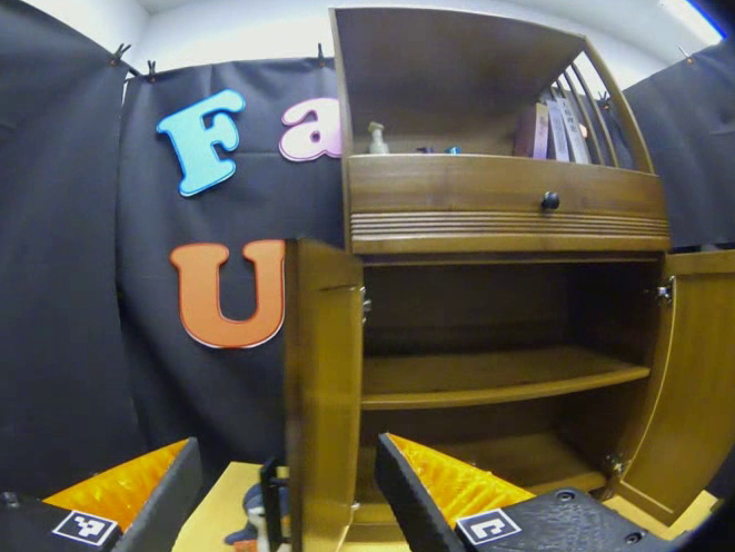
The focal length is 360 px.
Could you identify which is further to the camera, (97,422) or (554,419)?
(554,419)

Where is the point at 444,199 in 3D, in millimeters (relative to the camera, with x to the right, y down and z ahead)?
(101, -110, 443)

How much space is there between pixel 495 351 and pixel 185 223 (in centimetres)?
81.0

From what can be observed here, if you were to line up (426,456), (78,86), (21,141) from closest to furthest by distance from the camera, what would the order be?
(426,456)
(21,141)
(78,86)

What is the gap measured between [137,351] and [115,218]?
0.405 metres

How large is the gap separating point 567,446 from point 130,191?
131.9cm

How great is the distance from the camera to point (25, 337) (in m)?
0.432

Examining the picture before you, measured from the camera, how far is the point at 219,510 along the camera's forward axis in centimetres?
50.7

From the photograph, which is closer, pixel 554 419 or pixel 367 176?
pixel 367 176

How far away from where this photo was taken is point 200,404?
30.58 inches

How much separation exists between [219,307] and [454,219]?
2.014 ft

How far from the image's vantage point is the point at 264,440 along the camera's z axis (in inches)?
31.48

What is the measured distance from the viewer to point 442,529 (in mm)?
69

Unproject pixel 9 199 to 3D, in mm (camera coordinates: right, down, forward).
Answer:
(-679, -186, 410)

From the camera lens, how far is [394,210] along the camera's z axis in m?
0.441

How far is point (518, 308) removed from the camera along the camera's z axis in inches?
29.96

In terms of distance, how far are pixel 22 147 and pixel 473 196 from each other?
2.805 ft

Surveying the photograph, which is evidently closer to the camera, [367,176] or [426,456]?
[426,456]

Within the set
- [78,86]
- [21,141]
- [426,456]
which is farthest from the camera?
[78,86]

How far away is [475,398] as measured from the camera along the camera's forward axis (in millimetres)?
434

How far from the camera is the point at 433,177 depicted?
1.459 ft

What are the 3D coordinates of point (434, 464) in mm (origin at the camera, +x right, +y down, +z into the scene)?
(27, 75, 109)

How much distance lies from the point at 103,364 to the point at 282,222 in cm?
59.3
